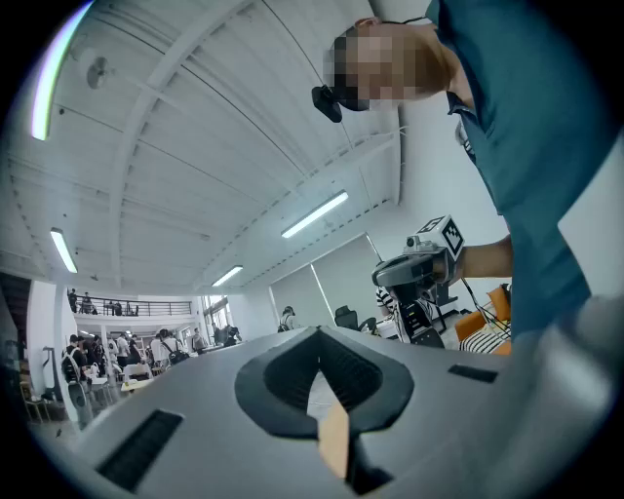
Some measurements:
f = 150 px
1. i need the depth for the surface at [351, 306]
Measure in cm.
348.4 cm.
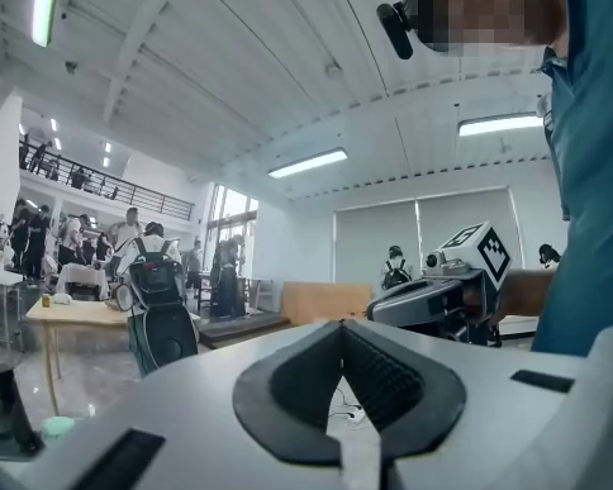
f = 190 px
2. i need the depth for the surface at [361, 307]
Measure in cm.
318.4 cm.
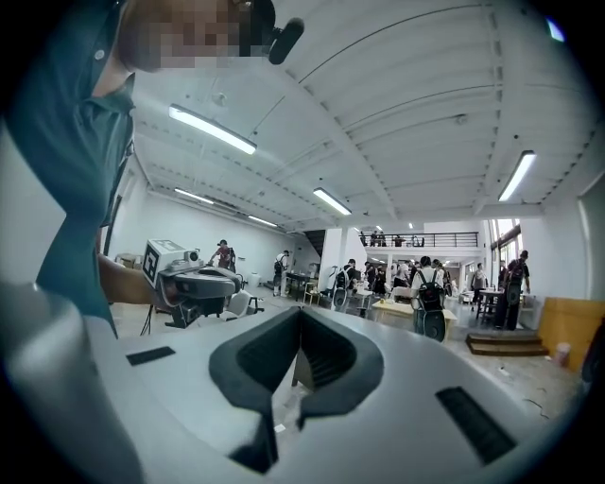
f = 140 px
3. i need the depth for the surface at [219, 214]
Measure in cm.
453.8 cm.
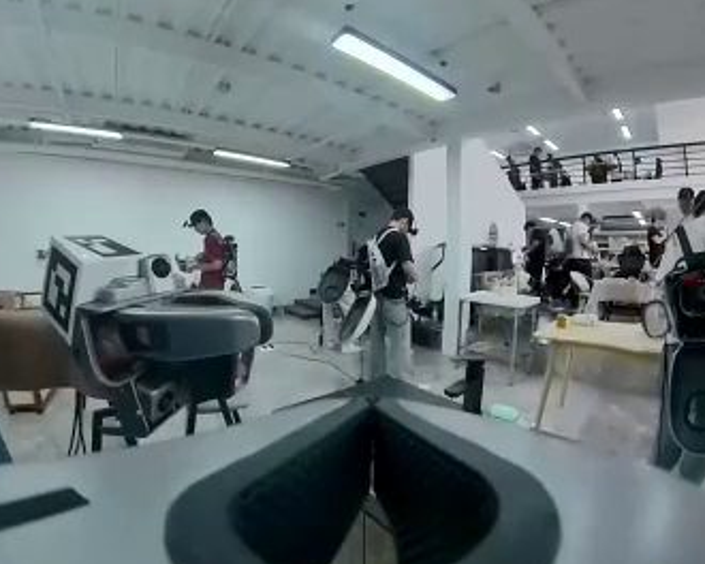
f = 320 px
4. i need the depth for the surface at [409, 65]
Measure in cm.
191.5 cm.
